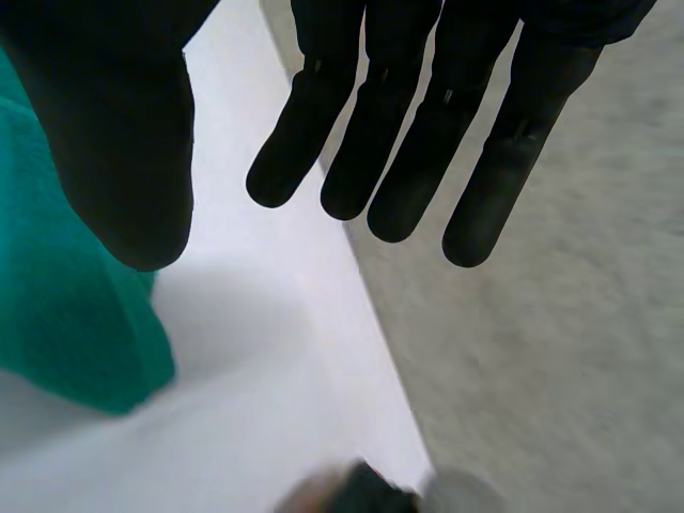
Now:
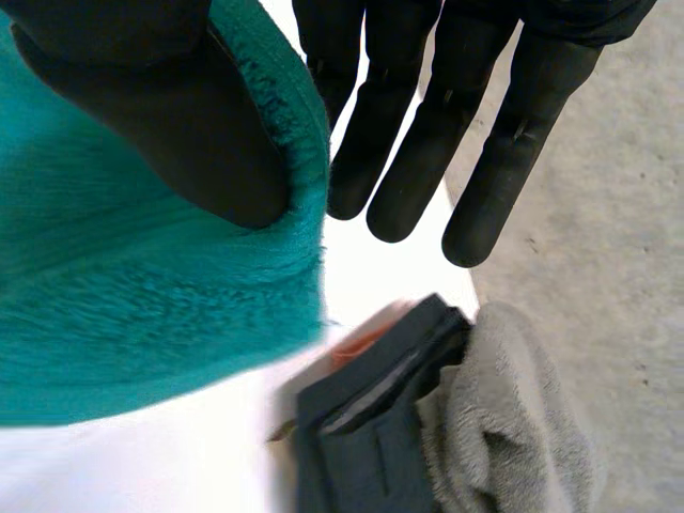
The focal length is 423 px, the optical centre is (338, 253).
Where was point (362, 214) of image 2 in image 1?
[264, 350]
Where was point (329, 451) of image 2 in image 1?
out of view
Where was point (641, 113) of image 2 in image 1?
[567, 218]
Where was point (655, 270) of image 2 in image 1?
[618, 391]
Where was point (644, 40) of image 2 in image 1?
[555, 147]
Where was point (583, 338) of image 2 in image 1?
[552, 480]
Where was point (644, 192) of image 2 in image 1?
[588, 301]
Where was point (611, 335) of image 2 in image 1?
[585, 474]
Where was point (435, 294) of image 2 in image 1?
[363, 465]
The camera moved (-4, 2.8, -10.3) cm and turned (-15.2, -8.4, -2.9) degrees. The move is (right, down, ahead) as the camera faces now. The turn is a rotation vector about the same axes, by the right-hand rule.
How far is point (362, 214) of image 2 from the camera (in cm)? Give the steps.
Same point in image 1: (264, 350)
Lens distortion: small
Corrected for the turn = (264, 350) rotated by (15.2, 8.4, 2.9) degrees = (326, 233)
Shift in x = 326 - 362 = -36 px
Pixels from centre = 326 - 338 = -12 px
Depth = (focal length × move right - pixels from centre × move ahead) / shift = (423 × (-4) - (-12) × (-10.3)) / (-36) = (-1692 - 123.6) / (-36) = -1815.6 / (-36) = 50.4 cm
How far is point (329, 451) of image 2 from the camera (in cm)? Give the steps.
Same point in image 1: out of view, so can't triangulate
Depth ≈ 26.8 cm
